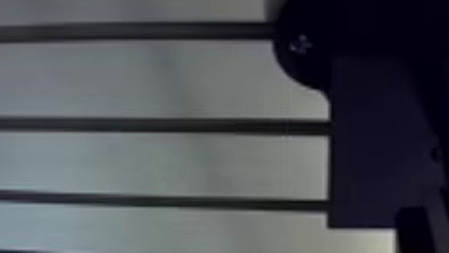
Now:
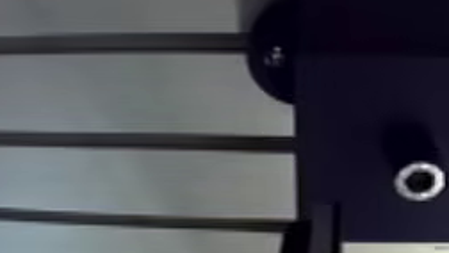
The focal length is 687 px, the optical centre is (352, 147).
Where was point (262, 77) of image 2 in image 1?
[288, 64]
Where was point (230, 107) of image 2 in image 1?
[255, 92]
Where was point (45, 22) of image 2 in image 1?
[66, 11]
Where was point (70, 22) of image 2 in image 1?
[92, 11]
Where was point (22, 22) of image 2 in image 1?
[43, 11]
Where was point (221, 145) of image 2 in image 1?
[243, 128]
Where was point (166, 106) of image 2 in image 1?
[189, 91]
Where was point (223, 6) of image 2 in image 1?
out of view
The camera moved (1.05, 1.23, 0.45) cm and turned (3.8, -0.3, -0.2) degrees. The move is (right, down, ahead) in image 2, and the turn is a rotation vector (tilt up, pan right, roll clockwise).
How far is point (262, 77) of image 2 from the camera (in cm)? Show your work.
Same point in image 1: (288, 64)
Lens distortion: small
Corrected for the turn = (288, 64) rotated by (-3.8, 0.3, 0.2) degrees = (292, 110)
Parallax in y = 110 − 77 = 33 px
Pixels from centre = 110 − 147 = -37 px
Depth = (focal length × move down − pixels from centre × move ahead) ÷ parallax = (687 × 1.23 − (-37) × 0.45) ÷ 33 = (845.01 − (-16.65)) ÷ 33 = 861.66 ÷ 33 = 26.1 cm
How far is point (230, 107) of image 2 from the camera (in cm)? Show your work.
Same point in image 1: (255, 92)
Lens distortion: small
Corrected for the turn = (255, 92) rotated by (-3.8, 0.3, 0.2) degrees = (259, 137)
Parallax in y = 137 − 107 = 30 px
Pixels from centre = 137 − 147 = -10 px
Depth = (focal length × move down − pixels from centre × move ahead) ÷ parallax = (687 × 1.23 − (-10) × 0.45) ÷ 30 = (845.01 − (-4.5)) ÷ 30 = 849.51 ÷ 30 = 28.3 cm
